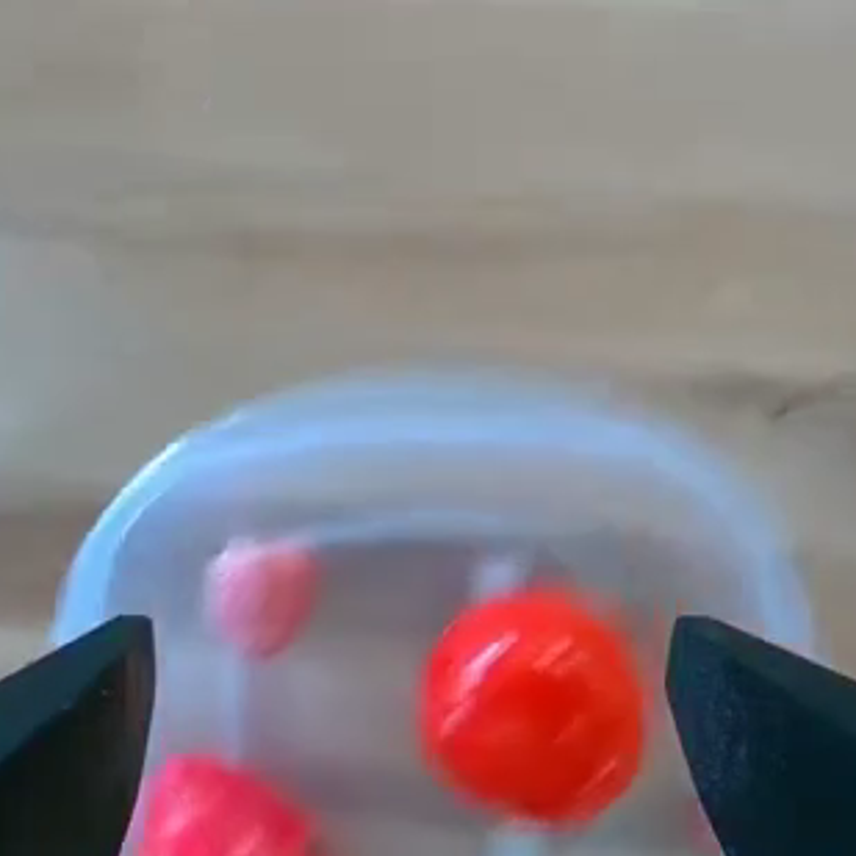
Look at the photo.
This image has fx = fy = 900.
The z-distance from the camera to the red tomato near column 530, row 696 is 8.1 in.
The red tomato near column 530, row 696 is roughly 2.1 in across.
